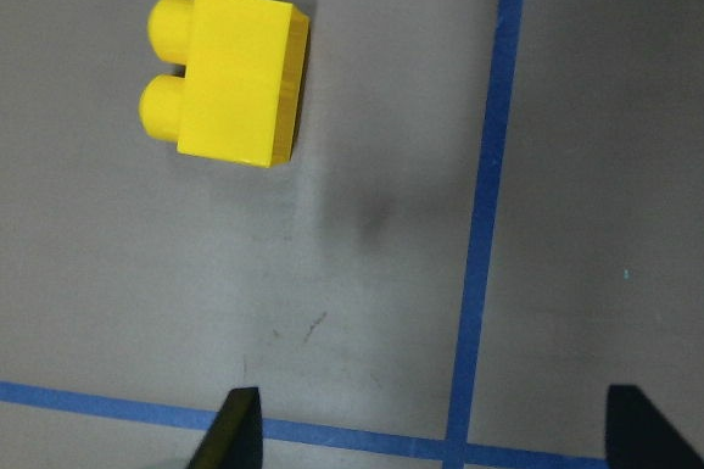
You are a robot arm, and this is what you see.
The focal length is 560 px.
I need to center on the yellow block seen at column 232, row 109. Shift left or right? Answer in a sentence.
For the yellow block seen at column 232, row 109, it's left.
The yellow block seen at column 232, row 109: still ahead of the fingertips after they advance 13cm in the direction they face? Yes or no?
No.
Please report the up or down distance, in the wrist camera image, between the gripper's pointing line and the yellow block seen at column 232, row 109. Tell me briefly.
Should be 8.2cm up.
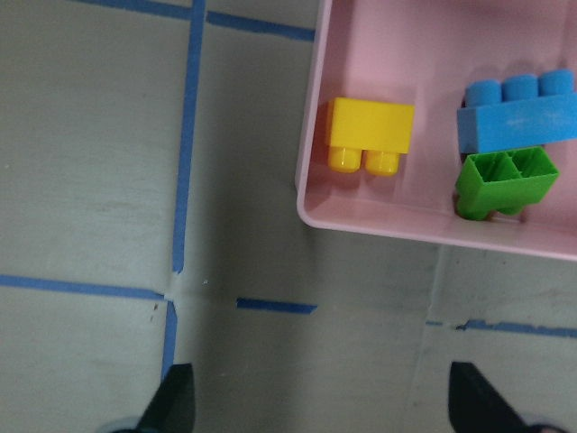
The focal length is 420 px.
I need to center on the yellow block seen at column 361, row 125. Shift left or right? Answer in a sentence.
For the yellow block seen at column 361, row 125, it's right.
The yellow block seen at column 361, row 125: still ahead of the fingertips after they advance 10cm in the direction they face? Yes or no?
Yes.
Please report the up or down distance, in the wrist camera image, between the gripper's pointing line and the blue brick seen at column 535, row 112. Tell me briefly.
Should be 12.2cm up.
